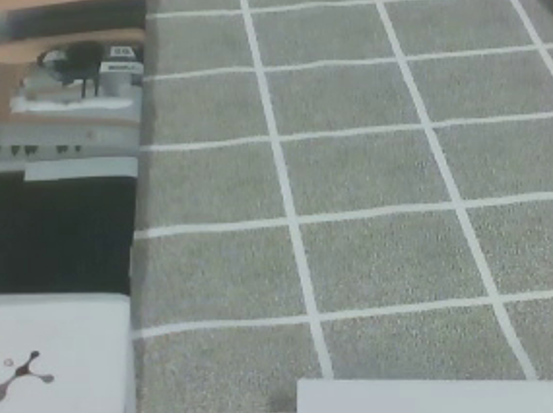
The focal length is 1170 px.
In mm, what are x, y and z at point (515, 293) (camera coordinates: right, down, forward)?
(63, 23, 309)

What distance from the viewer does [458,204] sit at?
0.337m

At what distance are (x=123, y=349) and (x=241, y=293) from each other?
0.037 m

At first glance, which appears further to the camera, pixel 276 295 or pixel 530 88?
pixel 530 88

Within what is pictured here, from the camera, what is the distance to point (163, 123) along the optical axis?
0.370 m

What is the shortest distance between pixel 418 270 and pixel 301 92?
90 millimetres

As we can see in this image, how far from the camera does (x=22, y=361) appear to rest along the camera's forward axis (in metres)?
0.289

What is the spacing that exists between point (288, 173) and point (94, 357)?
9.1 centimetres

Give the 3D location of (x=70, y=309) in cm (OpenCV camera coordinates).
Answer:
(-5.3, 2.7, 30.2)

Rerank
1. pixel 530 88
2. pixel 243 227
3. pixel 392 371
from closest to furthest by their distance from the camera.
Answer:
pixel 392 371
pixel 243 227
pixel 530 88

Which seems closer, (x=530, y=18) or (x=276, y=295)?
(x=276, y=295)

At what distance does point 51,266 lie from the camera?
1.030 feet

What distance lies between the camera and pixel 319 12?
0.419 m

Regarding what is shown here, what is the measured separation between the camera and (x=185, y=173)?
0.350 m

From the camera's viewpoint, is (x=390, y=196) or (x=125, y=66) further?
(x=125, y=66)

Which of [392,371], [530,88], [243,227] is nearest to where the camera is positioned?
[392,371]

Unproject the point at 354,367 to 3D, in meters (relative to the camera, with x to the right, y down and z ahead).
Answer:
(0.019, 0.040, 0.290)

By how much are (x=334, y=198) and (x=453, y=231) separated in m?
0.036

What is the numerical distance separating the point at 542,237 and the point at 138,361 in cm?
11.7

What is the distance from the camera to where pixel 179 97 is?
1.249 ft

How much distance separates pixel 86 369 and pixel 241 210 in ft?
0.239

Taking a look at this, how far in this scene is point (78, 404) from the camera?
0.279m

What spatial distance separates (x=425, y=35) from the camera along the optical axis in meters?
0.406
